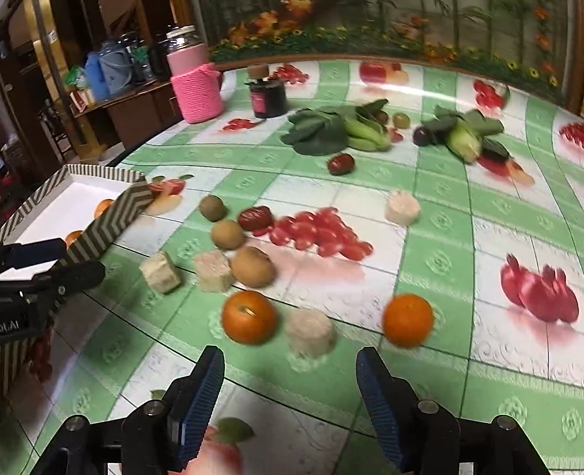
- Estimate the distance from the camera to pixel (x=486, y=225). (in mm) Format: JSON
- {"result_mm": 212}
- For this image, determine the depth of pixel (x=262, y=220). (in mm) Format: JSON
- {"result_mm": 227}
- Could you estimate how far pixel (x=76, y=354) is from the camera, in mm? Format: JSON
- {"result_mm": 160}
- What depth does the camera see pixel (x=527, y=259) at, in mm? Format: JSON
- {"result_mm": 181}
- Report the point-to-point distance between pixel (x=486, y=225) and pixel (x=302, y=145). (in mm) Format: JSON
- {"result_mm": 216}
